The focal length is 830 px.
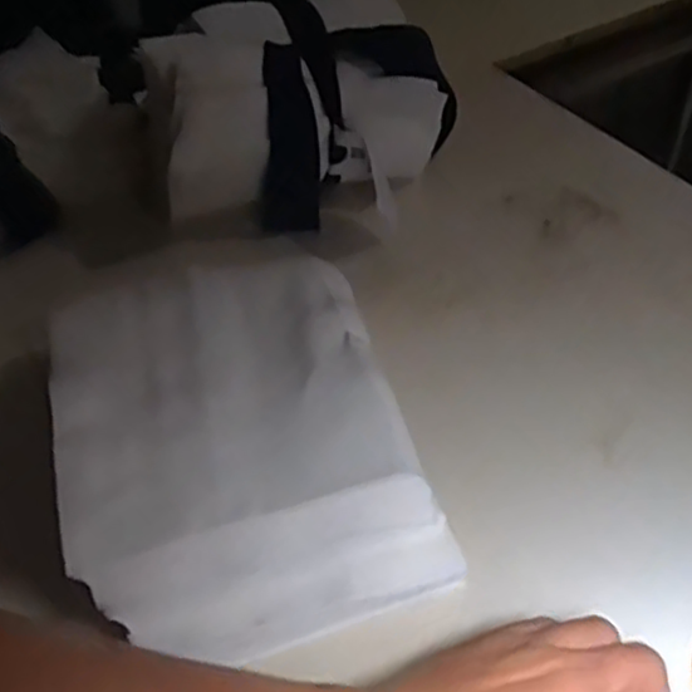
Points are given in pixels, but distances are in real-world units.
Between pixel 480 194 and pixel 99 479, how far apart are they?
0.357 meters

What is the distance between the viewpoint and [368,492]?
0.364m

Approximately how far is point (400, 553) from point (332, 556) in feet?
0.105

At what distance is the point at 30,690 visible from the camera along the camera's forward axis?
29.5cm

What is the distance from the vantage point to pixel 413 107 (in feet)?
1.858

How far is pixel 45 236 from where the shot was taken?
57.0 centimetres

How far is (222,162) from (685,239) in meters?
0.320

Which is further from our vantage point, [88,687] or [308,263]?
[308,263]

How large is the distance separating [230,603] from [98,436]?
0.334ft

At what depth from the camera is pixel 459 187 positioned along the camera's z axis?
2.019 ft

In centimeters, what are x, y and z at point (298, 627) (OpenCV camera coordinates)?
(-2.0, 12.1, 36.5)

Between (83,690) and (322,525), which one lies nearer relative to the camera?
(83,690)

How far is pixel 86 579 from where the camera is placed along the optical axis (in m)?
0.349

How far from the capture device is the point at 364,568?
37.3 centimetres

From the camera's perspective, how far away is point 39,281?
1.811ft

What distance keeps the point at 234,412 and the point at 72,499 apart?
3.18 inches

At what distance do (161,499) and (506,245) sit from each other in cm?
31.5

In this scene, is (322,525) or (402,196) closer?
(322,525)

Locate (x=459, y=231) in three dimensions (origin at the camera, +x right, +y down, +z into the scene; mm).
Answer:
(80, -81, 584)

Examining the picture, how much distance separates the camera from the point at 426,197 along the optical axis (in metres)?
0.607

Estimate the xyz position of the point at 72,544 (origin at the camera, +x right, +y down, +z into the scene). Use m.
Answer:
(-0.114, 0.082, 0.354)

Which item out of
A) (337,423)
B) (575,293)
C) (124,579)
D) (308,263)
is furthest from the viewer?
(575,293)

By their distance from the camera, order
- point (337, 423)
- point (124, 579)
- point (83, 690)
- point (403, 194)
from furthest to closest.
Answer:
1. point (403, 194)
2. point (337, 423)
3. point (124, 579)
4. point (83, 690)
